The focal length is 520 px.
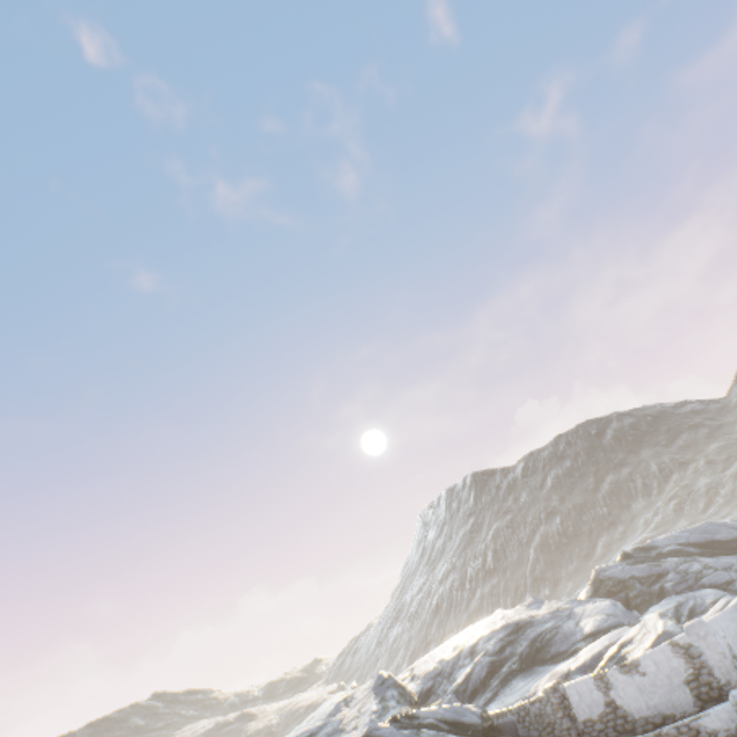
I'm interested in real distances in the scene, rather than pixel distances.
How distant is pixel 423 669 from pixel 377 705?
9.46 meters

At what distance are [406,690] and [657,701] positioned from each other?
50.6 feet

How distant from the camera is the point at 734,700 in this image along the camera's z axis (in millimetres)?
13946

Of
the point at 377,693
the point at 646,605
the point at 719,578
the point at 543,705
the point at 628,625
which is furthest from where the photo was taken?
the point at 646,605

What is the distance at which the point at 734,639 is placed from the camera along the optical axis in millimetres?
16253

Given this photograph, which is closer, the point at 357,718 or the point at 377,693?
the point at 357,718

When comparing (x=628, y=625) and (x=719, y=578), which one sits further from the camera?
(x=719, y=578)

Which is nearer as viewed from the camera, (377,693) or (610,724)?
(610,724)

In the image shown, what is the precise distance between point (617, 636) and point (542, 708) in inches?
342

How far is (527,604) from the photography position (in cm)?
3577

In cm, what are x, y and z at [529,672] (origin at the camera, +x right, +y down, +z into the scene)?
(888, 1673, 2665)

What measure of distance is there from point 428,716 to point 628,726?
7.59 m

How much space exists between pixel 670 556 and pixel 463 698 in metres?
20.4

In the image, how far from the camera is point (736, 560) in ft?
105

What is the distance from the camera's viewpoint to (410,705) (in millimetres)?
26673

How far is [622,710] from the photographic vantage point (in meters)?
16.9

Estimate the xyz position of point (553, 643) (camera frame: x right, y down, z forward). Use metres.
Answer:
(11.07, 16.39, 28.84)

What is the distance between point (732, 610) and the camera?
17.5 m

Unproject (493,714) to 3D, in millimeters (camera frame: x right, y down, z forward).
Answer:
(5592, 15376, 21563)

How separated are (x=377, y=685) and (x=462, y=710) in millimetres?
7350

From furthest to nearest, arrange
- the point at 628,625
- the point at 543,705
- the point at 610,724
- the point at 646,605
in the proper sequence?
the point at 646,605 > the point at 628,625 > the point at 543,705 > the point at 610,724

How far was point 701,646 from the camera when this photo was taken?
15.6 metres

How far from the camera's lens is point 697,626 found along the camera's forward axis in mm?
15812
